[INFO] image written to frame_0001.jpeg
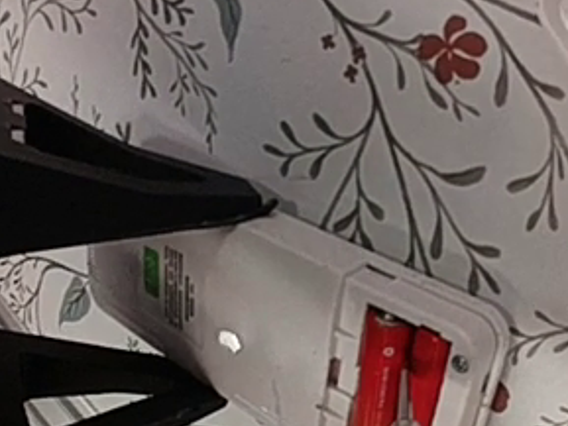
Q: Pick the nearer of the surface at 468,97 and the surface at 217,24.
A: The surface at 468,97.
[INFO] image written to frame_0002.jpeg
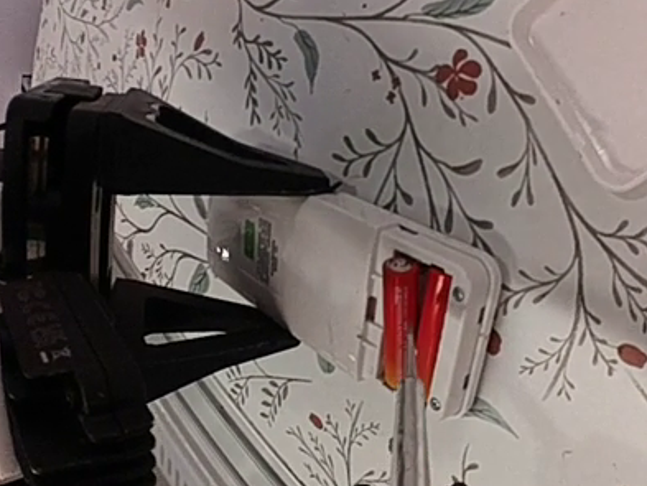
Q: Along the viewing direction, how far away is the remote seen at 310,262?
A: 188 millimetres.
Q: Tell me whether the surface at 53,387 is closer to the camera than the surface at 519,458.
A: Yes.
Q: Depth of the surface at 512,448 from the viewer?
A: 153 millimetres.
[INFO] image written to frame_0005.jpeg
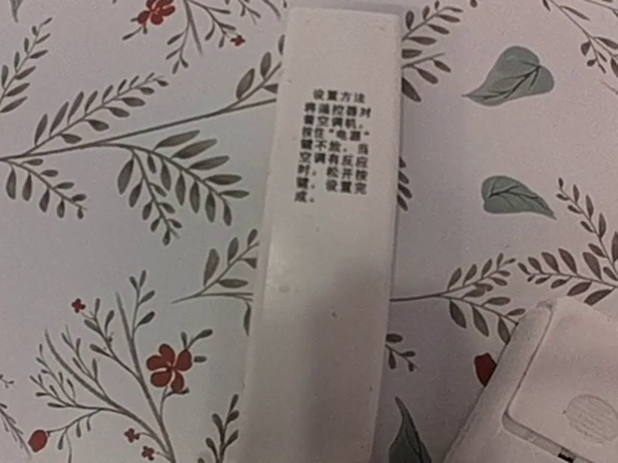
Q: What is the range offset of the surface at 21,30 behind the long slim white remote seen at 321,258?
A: 45 millimetres.
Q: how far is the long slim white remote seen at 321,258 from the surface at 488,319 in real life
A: 53 millimetres.
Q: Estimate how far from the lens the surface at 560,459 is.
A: 93 millimetres.
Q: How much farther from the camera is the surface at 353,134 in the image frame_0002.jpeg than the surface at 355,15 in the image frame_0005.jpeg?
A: 85 millimetres.
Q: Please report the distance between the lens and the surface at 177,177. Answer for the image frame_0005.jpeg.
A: 126 millimetres.
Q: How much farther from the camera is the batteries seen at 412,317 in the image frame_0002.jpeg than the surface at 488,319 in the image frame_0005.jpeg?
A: 42 millimetres.
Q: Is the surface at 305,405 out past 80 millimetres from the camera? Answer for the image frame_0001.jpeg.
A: Yes.
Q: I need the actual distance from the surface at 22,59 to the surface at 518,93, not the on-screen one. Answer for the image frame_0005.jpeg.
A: 167 millimetres.
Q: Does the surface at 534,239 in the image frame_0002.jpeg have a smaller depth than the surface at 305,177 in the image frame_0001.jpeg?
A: Yes.
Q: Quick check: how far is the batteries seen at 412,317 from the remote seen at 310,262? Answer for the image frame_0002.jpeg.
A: 45 millimetres.
